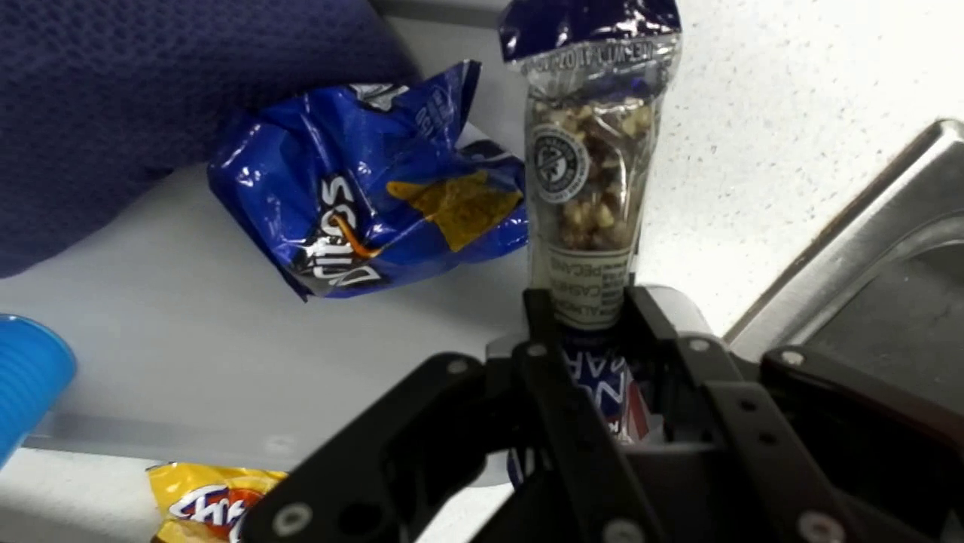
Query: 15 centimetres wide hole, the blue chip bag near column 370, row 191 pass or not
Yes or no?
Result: Yes
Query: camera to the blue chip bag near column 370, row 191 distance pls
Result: 208 millimetres
